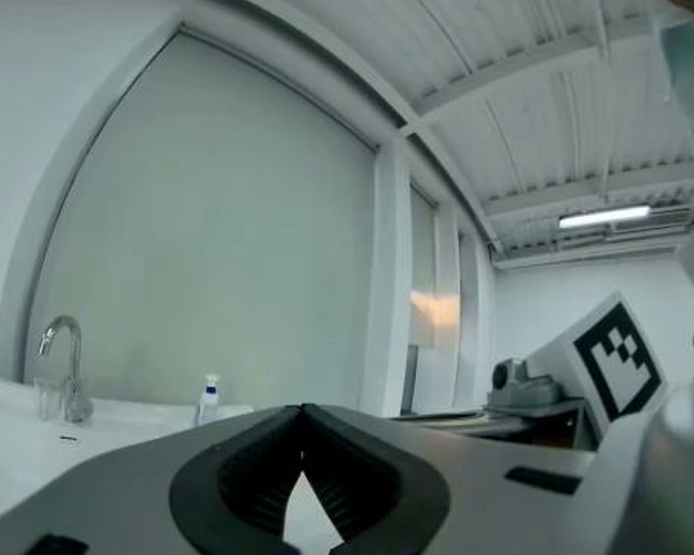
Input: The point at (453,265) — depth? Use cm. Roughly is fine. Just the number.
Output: 219
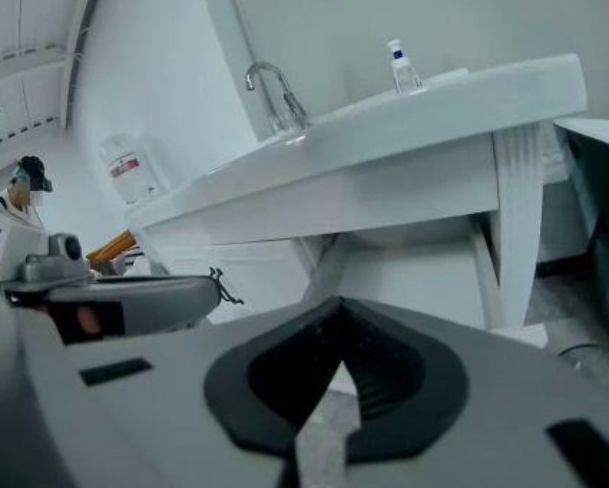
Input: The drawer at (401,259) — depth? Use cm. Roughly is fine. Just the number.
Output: 35
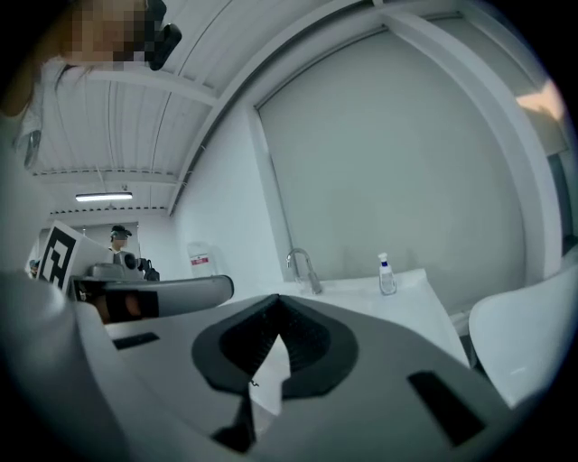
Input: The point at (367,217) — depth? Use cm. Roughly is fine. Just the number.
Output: 68
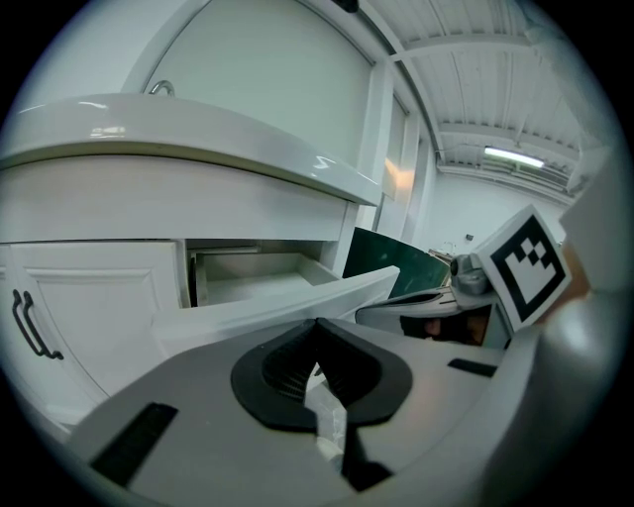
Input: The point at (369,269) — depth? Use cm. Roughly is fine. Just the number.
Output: 47
